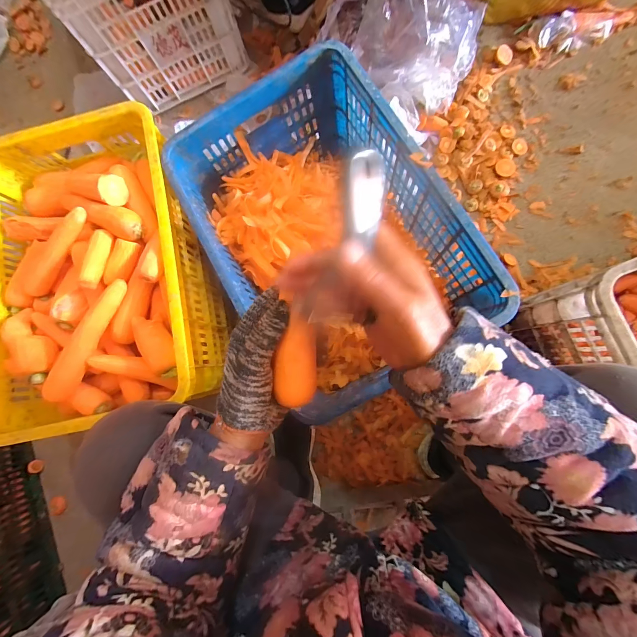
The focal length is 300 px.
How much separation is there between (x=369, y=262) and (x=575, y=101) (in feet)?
2.68

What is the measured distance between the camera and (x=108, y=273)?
0.48 m

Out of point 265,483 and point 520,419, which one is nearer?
point 520,419

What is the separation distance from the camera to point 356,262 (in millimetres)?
195

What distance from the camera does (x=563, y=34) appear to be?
64.6cm

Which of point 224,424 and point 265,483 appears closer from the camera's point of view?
point 224,424

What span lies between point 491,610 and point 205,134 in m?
0.72

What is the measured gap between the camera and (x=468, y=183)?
684 millimetres

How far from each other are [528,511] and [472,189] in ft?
2.19

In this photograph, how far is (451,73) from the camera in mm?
625

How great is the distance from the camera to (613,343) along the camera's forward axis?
399mm

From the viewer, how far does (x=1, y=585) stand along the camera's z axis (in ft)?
1.98

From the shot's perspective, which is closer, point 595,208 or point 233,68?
point 595,208

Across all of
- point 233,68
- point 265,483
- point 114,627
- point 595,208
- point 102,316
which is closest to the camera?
point 114,627

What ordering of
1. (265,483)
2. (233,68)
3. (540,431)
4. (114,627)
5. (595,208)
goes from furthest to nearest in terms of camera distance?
(233,68) > (595,208) > (265,483) > (114,627) > (540,431)

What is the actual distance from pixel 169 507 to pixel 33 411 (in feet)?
1.60

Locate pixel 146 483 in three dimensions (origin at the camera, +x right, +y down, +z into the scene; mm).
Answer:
(-156, 149, 274)

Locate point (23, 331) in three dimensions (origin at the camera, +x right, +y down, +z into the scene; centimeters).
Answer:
(-47.6, 2.1, 48.8)

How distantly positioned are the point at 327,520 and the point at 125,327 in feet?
1.40

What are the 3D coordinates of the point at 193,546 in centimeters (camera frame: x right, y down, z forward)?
(-10.8, 19.8, 26.2)

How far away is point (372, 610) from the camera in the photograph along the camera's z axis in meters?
0.20

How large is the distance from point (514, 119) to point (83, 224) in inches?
34.76

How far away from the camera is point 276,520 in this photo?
0.38m
